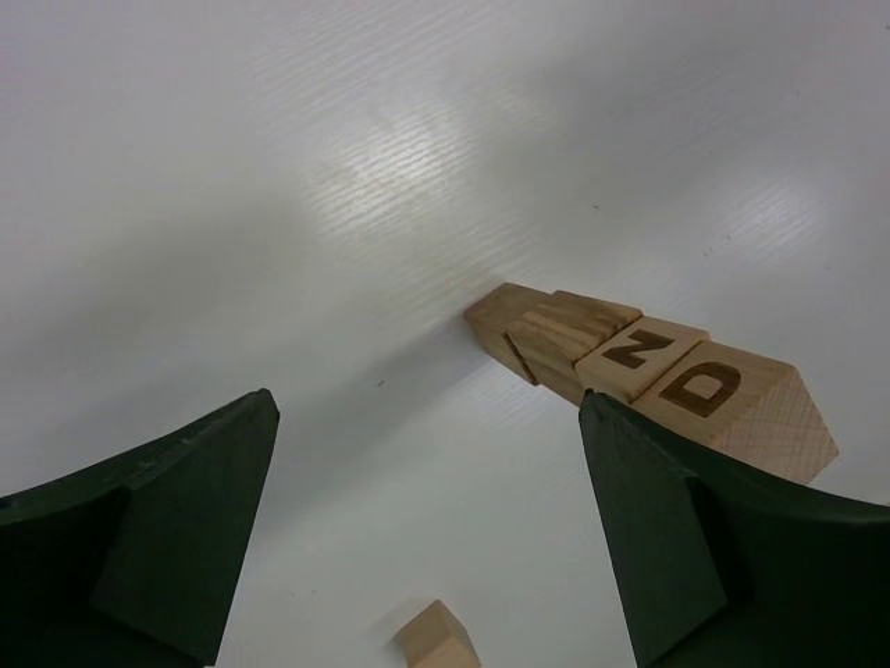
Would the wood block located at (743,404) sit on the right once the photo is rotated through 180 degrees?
No.

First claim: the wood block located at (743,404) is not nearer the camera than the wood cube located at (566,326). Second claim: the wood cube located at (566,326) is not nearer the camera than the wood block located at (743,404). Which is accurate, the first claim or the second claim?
The second claim.

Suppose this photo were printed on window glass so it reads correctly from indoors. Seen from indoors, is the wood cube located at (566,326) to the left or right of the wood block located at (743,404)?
Left.

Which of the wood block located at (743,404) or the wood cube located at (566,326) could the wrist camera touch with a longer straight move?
The wood cube.

